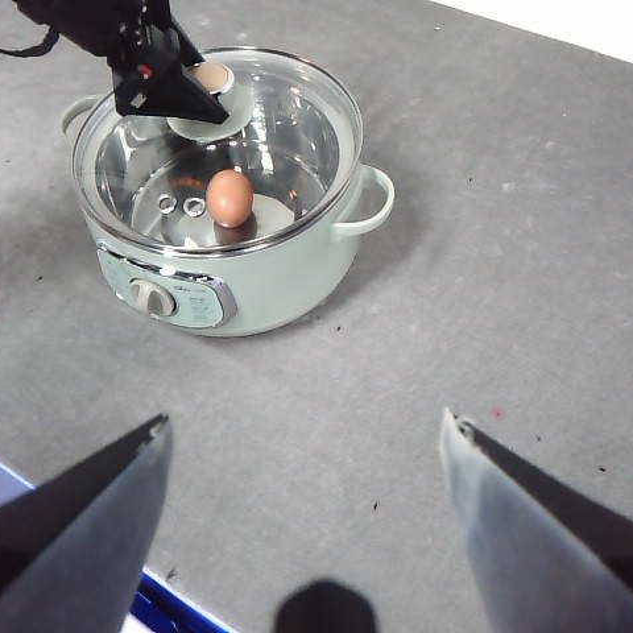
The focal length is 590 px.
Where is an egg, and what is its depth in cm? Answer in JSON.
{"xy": [231, 198], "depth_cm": 51.6}
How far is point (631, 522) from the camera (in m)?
0.087
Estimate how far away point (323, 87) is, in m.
0.516
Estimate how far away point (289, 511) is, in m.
0.465
